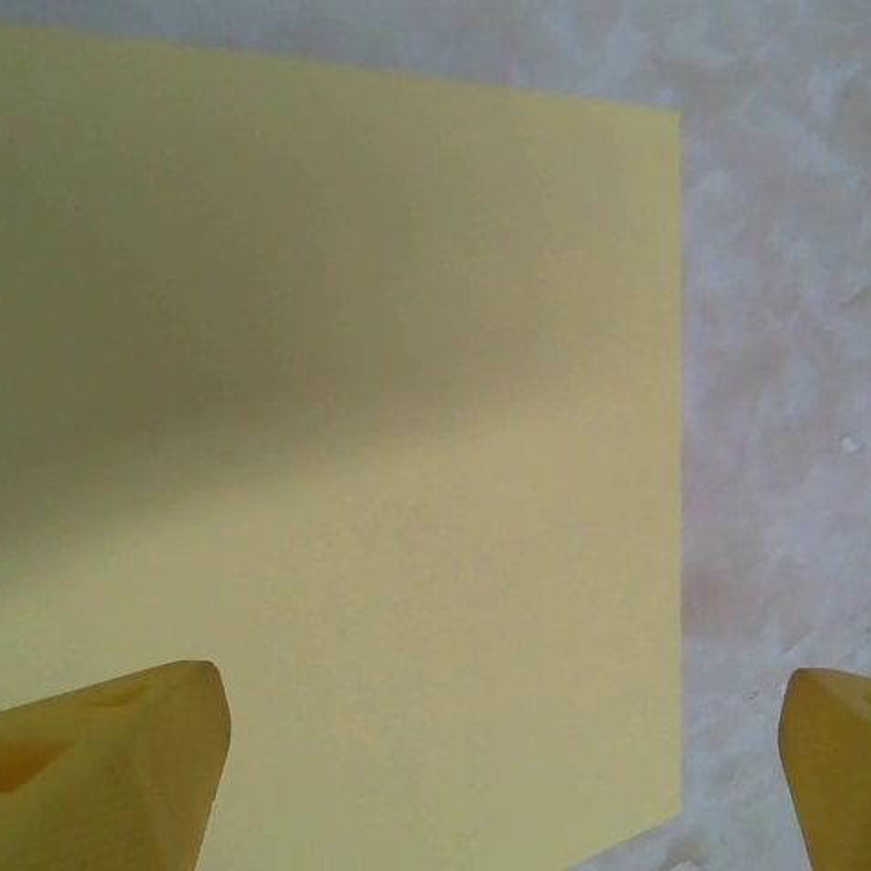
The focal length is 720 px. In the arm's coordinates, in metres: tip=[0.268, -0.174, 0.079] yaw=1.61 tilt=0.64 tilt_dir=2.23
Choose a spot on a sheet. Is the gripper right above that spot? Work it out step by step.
Sheet: at (293, 454)
Where the gripper would land: (340, 576)
Error right in the image ≈ -0.010 m
Error up in the image ≈ 0.026 m
Image right, in the arm's axes = (cos(yaw), sin(yaw)) = (cos(1.61), sin(1.61)) = (-0.039, 0.999)
Image up, in the arm's axes = (-sin(yaw), cos(yaw)) = (-0.999, -0.039)
Move = error right · image right + error up · image up = -0.010 · (-0.039, 0.999) + 0.026 · (-0.999, -0.039) = (-0.026, -0.011) m
New position = tip + move = (0.268, -0.174) + (-0.026, -0.011) = (0.242, -0.185) m
Length of the move = √((-0.026)² + (-0.011)²) = 0.028 m
Lined up (within 0.02 m)? 0.028 ≥ 0.02, so no
